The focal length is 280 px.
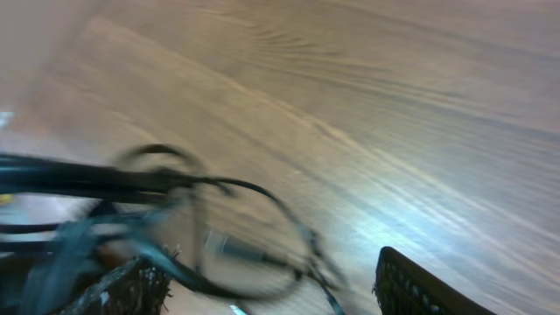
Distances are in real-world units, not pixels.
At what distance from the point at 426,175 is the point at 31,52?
0.892 m

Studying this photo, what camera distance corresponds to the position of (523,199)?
31.8 centimetres

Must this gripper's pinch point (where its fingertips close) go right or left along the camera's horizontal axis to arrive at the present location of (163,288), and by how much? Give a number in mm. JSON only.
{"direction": "left", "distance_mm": 35}

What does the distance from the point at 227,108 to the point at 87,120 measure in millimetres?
338

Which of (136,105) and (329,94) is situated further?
(136,105)

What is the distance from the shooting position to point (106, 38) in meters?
0.686

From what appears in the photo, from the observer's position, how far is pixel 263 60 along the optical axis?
0.505 m

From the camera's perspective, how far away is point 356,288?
0.338 m

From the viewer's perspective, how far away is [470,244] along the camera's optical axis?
0.318 metres

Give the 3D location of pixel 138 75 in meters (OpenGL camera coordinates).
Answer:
(-0.294, 0.170, -0.597)

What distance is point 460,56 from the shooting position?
398 mm

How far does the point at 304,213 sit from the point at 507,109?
0.290 meters

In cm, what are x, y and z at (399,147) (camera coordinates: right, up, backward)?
(16.4, 1.2, -38.0)

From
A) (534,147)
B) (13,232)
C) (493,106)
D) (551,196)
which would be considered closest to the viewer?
(551,196)

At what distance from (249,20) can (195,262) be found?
0.446 m

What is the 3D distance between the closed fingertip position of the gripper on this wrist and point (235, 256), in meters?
0.326

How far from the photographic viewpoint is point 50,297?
0.305m

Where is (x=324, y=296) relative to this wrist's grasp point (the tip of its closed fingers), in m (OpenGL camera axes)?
(0.057, -0.137, -0.251)

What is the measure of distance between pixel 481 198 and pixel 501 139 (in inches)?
3.14

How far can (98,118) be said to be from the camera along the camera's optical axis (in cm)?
59.0

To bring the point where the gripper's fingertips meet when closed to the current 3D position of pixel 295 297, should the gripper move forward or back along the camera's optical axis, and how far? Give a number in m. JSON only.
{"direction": "forward", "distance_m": 0.261}

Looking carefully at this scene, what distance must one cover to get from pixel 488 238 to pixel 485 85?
200 millimetres

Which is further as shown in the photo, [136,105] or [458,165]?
[136,105]

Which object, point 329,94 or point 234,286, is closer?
point 234,286

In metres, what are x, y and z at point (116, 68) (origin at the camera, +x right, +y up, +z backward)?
(-0.359, 0.195, -0.629)

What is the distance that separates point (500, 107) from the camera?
0.358m

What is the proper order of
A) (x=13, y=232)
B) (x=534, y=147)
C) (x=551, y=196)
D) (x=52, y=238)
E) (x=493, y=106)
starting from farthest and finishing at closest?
(x=13, y=232) → (x=52, y=238) → (x=493, y=106) → (x=534, y=147) → (x=551, y=196)
